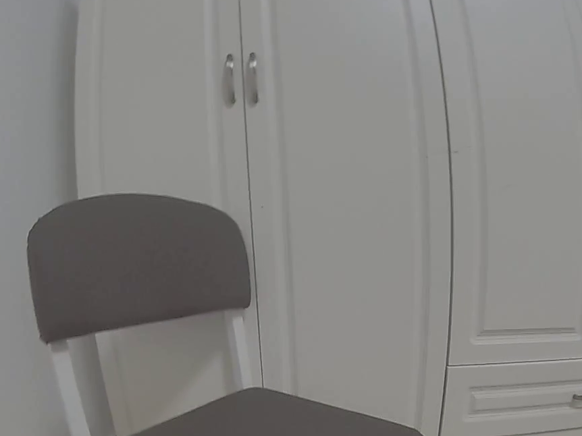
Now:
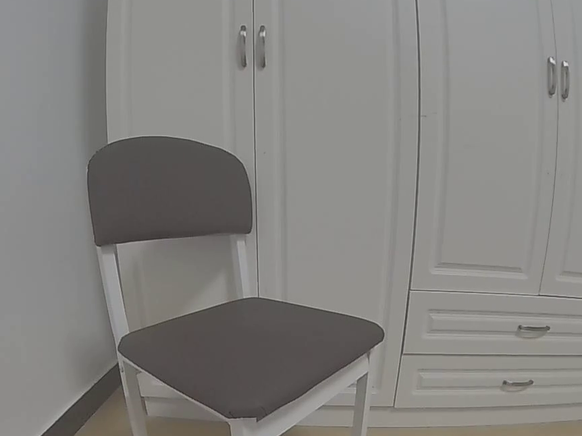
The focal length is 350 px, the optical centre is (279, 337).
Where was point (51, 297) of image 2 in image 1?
[24, 379]
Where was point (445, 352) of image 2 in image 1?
[489, 434]
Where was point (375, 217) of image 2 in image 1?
[403, 280]
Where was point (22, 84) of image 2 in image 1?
out of view
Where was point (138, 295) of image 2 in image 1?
[118, 382]
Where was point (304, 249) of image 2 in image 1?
[317, 323]
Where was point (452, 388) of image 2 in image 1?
out of view
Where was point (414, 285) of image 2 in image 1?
[452, 359]
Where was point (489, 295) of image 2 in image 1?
[539, 363]
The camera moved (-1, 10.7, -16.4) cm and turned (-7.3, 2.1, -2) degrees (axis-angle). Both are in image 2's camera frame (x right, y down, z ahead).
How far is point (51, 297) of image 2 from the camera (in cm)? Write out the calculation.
Match in image 1: (24, 379)
Lens distortion: too large to triangulate
Estimated depth ≈ 92.2 cm
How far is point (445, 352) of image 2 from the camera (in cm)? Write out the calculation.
Match in image 1: (489, 434)
Lens distortion: too large to triangulate
Estimated depth ≈ 94.4 cm
